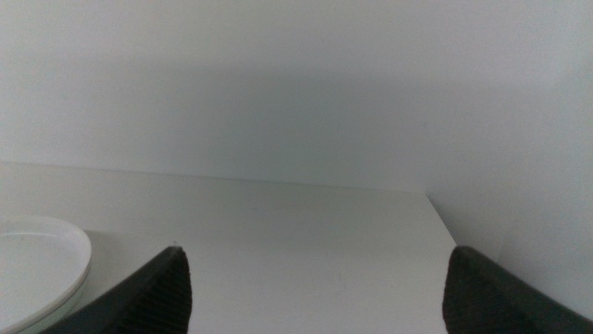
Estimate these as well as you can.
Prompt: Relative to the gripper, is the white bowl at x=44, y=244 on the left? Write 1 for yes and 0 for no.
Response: 1

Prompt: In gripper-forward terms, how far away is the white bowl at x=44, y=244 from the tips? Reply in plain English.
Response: For the fingertips to be even with the white bowl at x=44, y=244, the arm must advance 29.3 cm.

